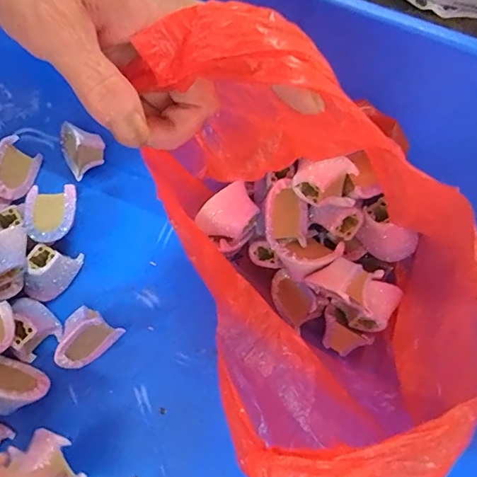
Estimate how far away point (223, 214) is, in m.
0.323
